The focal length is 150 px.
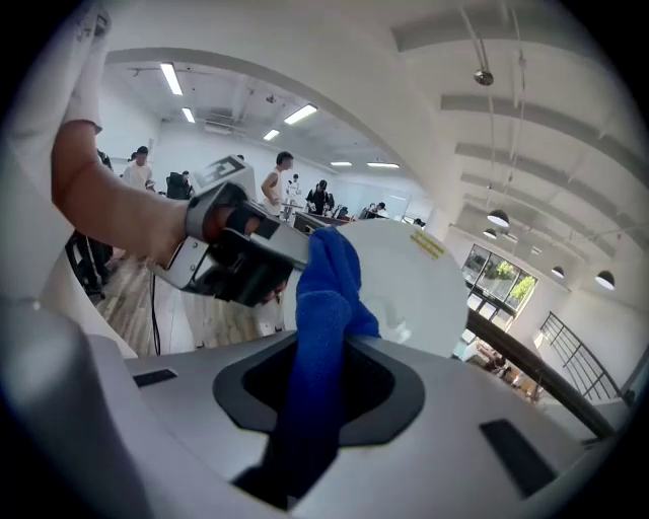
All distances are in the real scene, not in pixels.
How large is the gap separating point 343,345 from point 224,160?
0.214 meters

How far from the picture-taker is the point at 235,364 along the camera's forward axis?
58 mm

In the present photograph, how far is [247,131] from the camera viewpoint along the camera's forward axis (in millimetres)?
4071

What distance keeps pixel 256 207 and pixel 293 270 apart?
0.223 feet

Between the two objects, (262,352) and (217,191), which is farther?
(217,191)

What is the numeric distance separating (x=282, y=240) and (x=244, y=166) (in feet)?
0.303

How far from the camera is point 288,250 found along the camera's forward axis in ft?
0.429

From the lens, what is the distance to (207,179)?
11.9cm

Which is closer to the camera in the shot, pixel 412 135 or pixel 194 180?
pixel 194 180

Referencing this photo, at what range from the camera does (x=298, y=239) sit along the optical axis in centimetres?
13.4

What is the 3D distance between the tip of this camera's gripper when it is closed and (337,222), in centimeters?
191.6

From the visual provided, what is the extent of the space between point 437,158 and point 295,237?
3960mm

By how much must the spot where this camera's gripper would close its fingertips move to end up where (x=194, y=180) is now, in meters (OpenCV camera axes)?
(-0.123, -0.129, 0.011)

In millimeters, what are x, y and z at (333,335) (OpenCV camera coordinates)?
(5, 47, 85)

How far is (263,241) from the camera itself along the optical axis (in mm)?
125

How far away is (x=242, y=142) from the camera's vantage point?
164.94 inches

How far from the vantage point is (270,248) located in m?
0.126

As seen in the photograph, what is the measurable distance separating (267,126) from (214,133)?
1.806m

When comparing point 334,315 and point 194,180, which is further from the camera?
point 194,180

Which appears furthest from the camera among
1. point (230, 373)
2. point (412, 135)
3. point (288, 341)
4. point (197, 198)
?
point (412, 135)

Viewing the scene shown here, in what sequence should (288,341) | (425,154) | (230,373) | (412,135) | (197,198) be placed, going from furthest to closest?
(425,154)
(412,135)
(197,198)
(288,341)
(230,373)

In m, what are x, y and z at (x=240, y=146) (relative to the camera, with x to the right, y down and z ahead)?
(-2.857, -3.804, 4.231)

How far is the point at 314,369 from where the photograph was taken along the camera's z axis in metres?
0.077

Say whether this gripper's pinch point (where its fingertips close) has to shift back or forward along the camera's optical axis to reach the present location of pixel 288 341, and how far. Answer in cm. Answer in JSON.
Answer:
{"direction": "back", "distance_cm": 2.4}

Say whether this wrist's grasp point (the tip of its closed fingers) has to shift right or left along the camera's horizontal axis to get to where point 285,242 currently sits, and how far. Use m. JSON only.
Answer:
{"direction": "left", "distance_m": 0.026}

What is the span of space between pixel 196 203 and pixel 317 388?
0.172 meters

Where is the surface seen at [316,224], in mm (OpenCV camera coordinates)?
(-61, -279, 1303)
